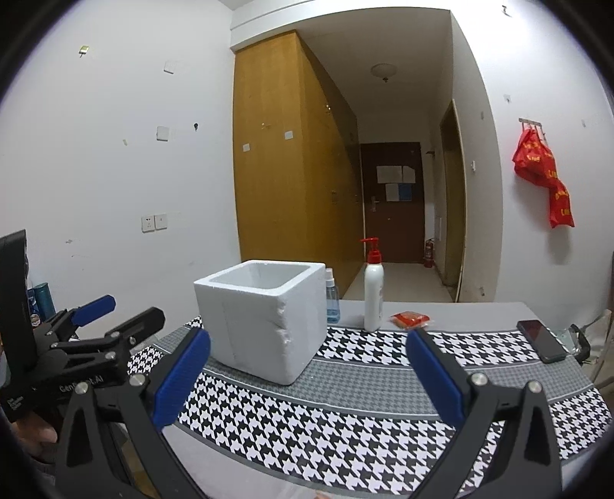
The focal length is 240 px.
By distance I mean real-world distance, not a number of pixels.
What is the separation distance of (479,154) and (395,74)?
156.6cm

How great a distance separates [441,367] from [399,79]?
3175 millimetres

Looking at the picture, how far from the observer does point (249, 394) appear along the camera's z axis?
0.322 meters

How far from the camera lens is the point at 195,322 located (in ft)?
1.877

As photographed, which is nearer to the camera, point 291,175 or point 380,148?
point 291,175

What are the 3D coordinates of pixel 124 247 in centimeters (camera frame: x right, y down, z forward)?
(-92.4, -7.0, 92.3)

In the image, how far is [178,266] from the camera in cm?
127.9

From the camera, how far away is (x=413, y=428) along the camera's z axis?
225 millimetres

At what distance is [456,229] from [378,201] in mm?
1591

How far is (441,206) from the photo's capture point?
112.30 inches

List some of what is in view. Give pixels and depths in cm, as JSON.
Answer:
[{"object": "red-capped white bottle", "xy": [373, 289], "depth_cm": 46.7}]

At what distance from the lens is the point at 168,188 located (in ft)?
3.816

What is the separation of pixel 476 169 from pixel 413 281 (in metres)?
1.856

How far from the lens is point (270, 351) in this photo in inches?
13.06

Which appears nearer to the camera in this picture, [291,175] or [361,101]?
[291,175]

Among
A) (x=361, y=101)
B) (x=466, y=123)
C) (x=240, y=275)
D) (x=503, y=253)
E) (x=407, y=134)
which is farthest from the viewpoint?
(x=407, y=134)

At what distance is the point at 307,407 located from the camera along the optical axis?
0.962 ft

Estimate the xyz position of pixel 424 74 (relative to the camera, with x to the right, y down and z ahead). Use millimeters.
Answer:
(1336, -2136, 1799)
